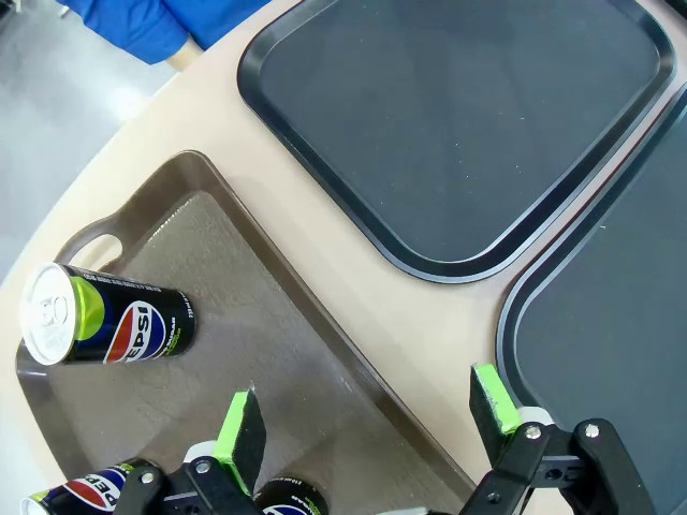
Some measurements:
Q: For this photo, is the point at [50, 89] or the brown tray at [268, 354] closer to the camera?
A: the brown tray at [268, 354]
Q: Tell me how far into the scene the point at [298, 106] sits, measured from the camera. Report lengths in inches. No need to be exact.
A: 11 in
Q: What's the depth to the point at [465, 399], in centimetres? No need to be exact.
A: 22 cm
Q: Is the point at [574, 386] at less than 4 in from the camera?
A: no
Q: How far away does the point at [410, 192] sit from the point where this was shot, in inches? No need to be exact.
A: 10 in
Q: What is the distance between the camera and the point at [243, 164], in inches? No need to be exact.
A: 11 in
